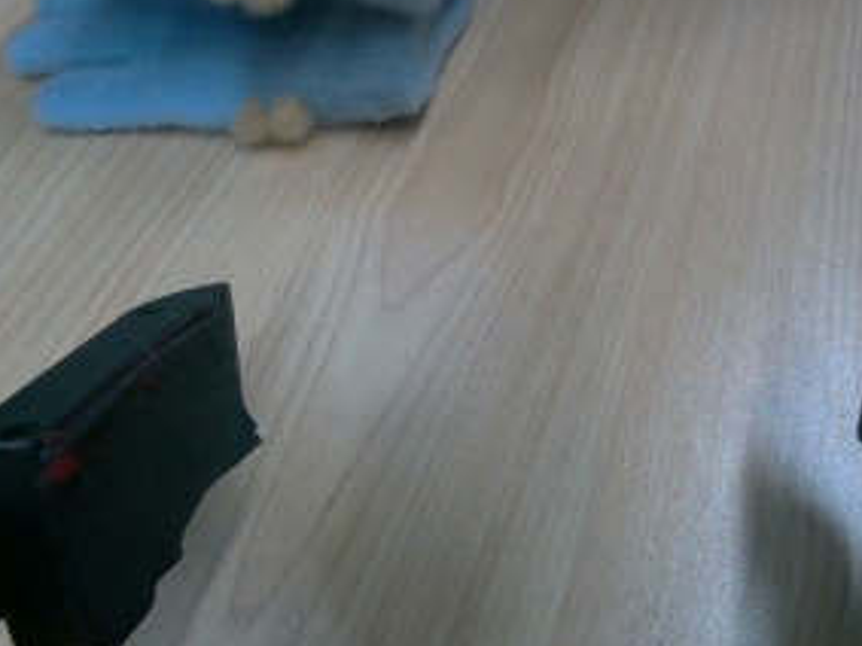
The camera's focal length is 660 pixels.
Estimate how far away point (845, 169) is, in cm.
14.3
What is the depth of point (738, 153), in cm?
14.7
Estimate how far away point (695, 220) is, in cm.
13.8
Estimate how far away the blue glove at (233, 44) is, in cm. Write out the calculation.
Physical span ≈ 12.4 cm
Edge pixels: (10, 47), (452, 43)
Span in pixels = √((452 - 10)² + (47 - 43)²) = 442 px
Depth = focal length · physical span / span in pixels = 660 · 12.4 / 442 = 18.5 cm
